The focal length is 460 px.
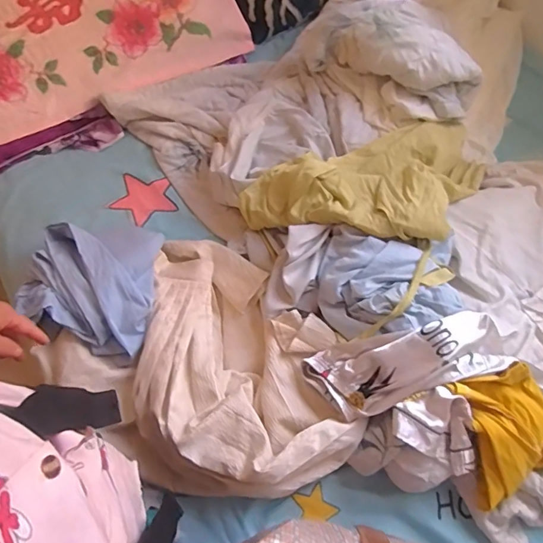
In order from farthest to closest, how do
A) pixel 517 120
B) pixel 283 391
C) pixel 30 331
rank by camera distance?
pixel 517 120, pixel 283 391, pixel 30 331

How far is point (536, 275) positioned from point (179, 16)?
3.019 ft

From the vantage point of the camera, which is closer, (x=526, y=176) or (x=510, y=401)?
(x=510, y=401)

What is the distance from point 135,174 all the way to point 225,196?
227 mm

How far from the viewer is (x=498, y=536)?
671 millimetres

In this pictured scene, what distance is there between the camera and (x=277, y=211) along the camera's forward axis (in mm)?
831

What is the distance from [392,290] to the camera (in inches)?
28.71

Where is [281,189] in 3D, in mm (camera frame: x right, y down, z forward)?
(19, -148, 832)

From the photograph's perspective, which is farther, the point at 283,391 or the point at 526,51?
the point at 526,51

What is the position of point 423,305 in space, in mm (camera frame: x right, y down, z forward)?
(237, 53, 718)

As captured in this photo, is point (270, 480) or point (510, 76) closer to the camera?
point (270, 480)

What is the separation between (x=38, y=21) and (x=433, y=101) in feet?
2.778

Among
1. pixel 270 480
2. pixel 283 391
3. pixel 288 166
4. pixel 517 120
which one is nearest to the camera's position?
pixel 270 480

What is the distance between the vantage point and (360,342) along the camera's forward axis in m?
0.709

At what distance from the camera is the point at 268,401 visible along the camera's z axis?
2.372ft

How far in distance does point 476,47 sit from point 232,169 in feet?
2.089

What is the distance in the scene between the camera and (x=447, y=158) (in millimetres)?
898

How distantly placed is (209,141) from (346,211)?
395mm

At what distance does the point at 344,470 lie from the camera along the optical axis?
0.725 meters

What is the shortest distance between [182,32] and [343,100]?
1.362ft

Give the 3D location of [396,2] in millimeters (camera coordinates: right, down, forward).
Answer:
(247, -532, 910)

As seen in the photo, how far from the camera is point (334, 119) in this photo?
36.99 inches

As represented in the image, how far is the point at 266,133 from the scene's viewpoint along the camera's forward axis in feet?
3.169
